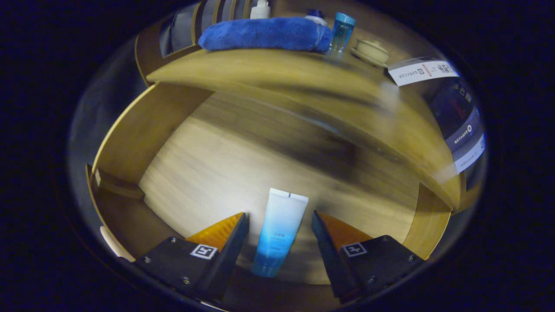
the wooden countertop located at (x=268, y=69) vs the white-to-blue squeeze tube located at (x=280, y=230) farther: The white-to-blue squeeze tube.
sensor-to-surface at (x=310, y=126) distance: 20.4 centimetres.
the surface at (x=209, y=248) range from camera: 6.3 centimetres.
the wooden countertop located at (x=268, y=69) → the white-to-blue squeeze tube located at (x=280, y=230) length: 16.8 centimetres.
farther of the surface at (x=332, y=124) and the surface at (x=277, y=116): The surface at (x=277, y=116).
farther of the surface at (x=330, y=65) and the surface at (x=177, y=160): The surface at (x=177, y=160).
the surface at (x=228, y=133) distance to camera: 18.9 centimetres.
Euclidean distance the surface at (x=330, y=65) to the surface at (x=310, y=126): 11.0 centimetres.
